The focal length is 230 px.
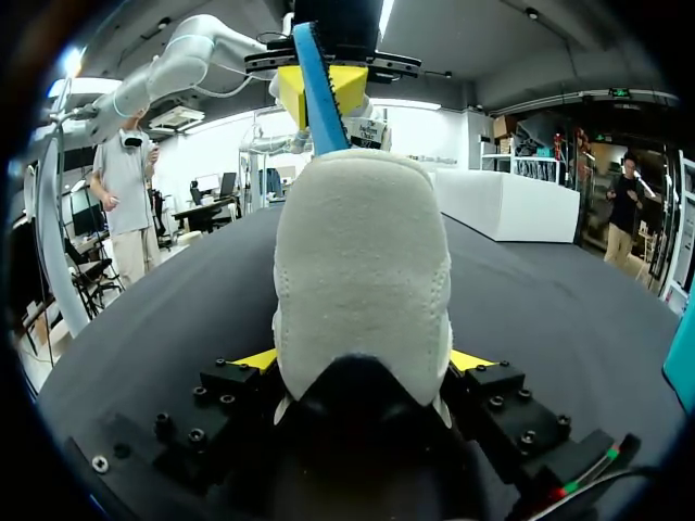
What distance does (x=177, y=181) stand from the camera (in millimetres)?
3895

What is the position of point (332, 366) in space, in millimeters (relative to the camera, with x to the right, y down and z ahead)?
(-9, 30, 65)

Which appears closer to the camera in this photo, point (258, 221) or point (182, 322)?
point (182, 322)

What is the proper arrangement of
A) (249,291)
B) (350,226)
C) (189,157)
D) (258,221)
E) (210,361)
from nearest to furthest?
(350,226) → (210,361) → (249,291) → (258,221) → (189,157)

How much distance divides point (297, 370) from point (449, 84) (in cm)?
548.9

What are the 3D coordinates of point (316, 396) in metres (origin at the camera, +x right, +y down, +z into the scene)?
(-0.015, 0.042, 0.064)

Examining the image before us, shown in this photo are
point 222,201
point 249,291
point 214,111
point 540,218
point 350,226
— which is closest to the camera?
point 350,226

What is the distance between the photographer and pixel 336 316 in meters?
0.064

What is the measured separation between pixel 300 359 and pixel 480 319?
17.5cm

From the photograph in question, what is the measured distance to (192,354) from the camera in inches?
5.37

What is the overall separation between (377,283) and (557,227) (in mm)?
585

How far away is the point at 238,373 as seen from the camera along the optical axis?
69 mm

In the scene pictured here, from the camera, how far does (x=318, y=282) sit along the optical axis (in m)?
0.063

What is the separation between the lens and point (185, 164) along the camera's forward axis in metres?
3.801

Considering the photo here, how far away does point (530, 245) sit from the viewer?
0.392 meters

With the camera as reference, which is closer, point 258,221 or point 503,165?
point 258,221

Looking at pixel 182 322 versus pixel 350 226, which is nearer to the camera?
pixel 350 226

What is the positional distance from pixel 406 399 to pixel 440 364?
17 millimetres

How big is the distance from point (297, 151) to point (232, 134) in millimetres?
3875

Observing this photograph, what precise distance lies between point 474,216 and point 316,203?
0.515 metres

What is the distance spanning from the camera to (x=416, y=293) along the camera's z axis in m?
0.064

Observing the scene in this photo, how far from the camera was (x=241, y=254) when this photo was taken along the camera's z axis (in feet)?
1.148

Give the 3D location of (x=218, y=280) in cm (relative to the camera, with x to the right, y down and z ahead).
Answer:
(-19.2, 1.8, 25.8)
